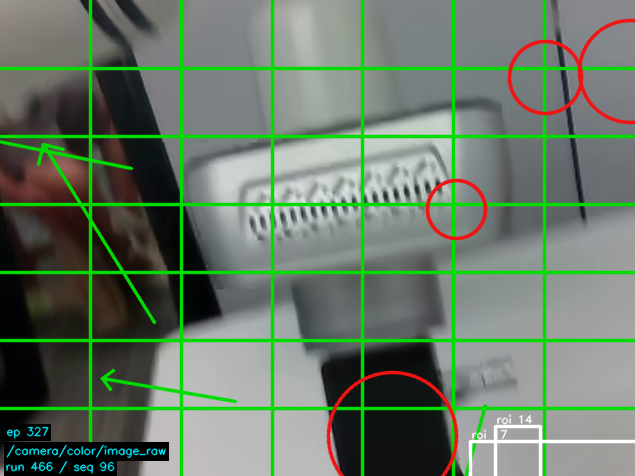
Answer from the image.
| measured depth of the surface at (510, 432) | 0.573 metres. |
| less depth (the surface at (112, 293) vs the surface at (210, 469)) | The surface at (210, 469). |
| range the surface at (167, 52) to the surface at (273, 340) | 0.286 metres. |
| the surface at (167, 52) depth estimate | 0.844 metres. |
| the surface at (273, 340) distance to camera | 0.745 metres. |
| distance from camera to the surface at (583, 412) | 0.569 metres. |
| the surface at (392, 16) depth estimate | 0.842 metres. |
